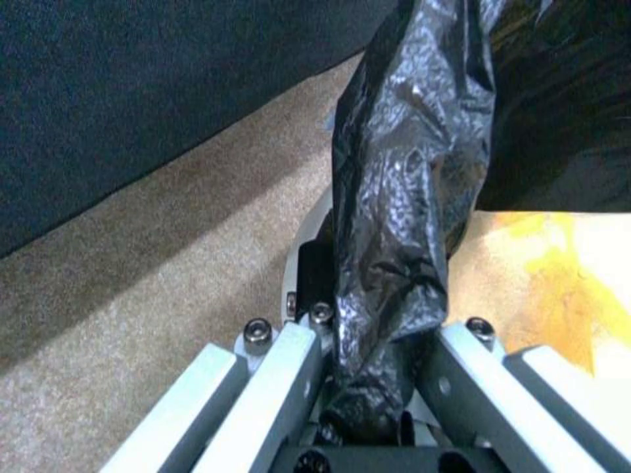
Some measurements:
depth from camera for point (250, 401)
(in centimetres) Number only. 7.1
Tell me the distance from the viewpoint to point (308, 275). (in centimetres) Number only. 12.0
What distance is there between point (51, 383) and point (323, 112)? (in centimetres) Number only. 42.3
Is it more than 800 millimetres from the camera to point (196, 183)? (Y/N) N.
